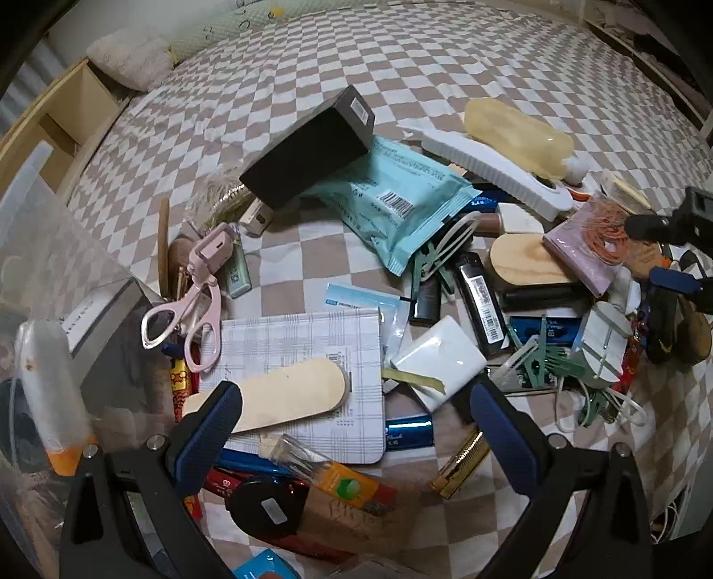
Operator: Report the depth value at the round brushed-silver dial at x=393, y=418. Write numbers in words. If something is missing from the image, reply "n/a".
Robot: n/a
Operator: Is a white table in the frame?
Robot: no
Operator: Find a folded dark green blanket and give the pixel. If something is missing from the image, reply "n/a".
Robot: n/a
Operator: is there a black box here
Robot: yes
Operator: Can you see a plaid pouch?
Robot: yes
